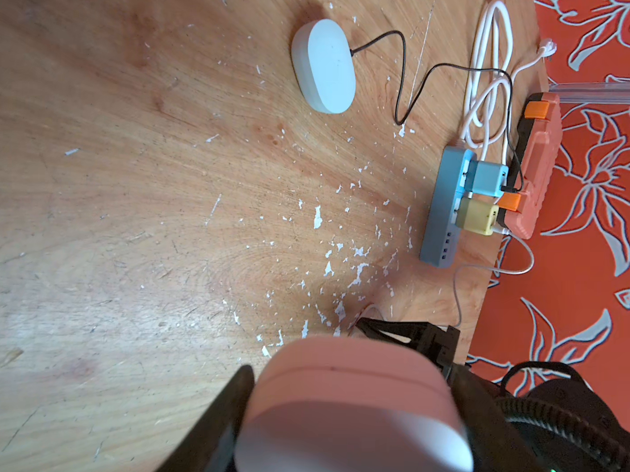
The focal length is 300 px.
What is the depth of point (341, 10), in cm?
24.0
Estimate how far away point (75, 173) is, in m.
0.14
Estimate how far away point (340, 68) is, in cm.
21.9
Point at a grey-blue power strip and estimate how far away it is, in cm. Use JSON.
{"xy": [437, 221], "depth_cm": 41.7}
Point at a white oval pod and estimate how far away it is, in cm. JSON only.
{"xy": [325, 62], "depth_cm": 20.9}
